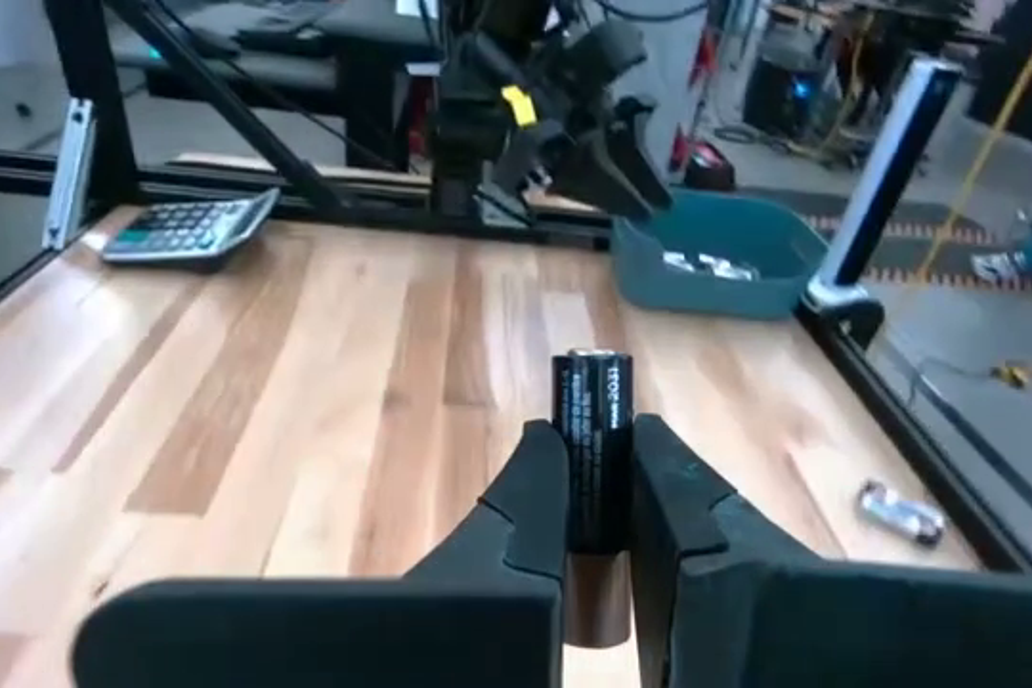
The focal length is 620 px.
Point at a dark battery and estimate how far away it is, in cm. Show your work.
Position in the image: (591, 404)
Opposite edges: (592, 350), (592, 553)
Span in pixels = 553 - 350 = 203 px
Physical span ≈ 3.2 cm
Depth = focal length · physical span / span in pixels = 620 · 3.2 / 203 = 9.8 cm
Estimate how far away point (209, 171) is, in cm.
72.3
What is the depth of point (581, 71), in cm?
45.1
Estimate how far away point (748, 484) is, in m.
0.43
